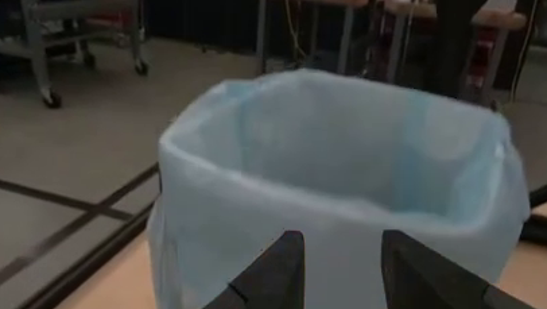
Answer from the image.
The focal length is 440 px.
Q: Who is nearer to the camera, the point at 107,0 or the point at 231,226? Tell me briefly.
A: The point at 231,226 is closer to the camera.
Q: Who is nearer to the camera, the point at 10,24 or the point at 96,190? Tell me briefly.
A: The point at 96,190 is closer to the camera.
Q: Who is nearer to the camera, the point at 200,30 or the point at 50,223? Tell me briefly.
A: The point at 50,223 is closer to the camera.
